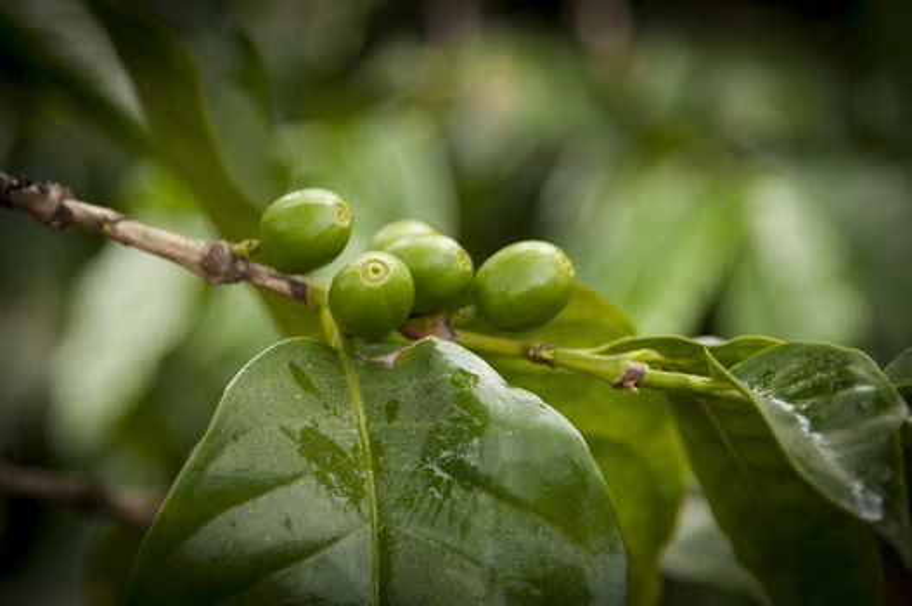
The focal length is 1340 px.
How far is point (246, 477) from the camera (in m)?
0.165
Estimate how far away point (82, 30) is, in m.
0.280
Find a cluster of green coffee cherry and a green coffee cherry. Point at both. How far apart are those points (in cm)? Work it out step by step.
Cluster of green coffee cherry: pixel (412, 269), depth ≈ 19.0 cm
Green coffee cherry: pixel (523, 286), depth ≈ 18.9 cm
Gap in the image plane ≈ 1.6 cm
Depth gap = 19.0 − 18.9 = 0.1 cm
Total distance = √(gap in the image plane² + depth gap²) = √(1.6² + 0.1²) = 1.6 cm
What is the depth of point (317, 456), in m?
0.169
